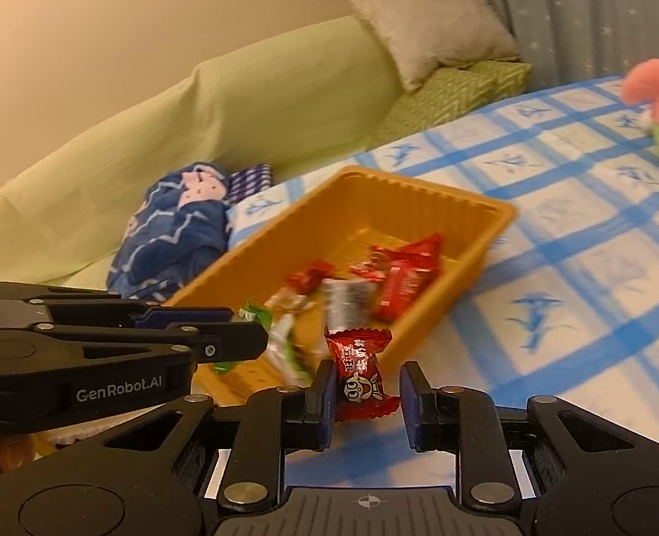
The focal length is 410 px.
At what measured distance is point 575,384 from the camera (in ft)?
0.834

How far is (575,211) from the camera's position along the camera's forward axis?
1.267 feet

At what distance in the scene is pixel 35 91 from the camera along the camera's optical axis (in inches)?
49.96

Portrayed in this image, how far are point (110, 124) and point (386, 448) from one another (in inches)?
57.83

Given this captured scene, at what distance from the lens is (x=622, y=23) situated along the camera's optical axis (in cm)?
66.1

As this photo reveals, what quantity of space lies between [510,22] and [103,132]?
143.4 centimetres

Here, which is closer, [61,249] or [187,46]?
[187,46]

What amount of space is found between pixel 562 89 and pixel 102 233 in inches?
61.01

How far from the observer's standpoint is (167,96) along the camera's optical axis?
1259 mm

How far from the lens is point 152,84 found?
1379mm

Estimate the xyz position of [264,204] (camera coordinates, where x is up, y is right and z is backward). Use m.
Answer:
(0.092, -0.095, -0.604)

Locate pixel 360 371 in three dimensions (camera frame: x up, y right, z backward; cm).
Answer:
(-3.4, 1.0, -13.6)

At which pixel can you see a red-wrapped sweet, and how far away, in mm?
(361, 376), 136 mm

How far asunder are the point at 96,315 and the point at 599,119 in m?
0.656

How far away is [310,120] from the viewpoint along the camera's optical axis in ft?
4.360

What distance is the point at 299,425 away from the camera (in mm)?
90

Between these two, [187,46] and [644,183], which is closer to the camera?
[644,183]

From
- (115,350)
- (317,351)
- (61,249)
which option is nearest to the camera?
(115,350)
